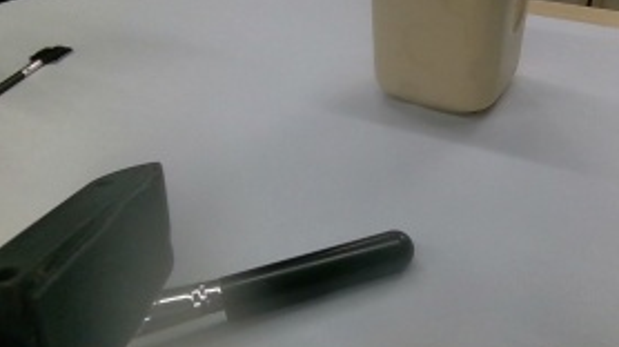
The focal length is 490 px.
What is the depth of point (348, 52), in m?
0.39
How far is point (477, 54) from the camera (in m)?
0.27
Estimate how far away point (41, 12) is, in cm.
50.2
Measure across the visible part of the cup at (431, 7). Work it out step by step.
True size ≈ 8.9 cm
Edge pixels: (372, 7), (524, 7)
Apparent size = 524 - 372 = 152 px
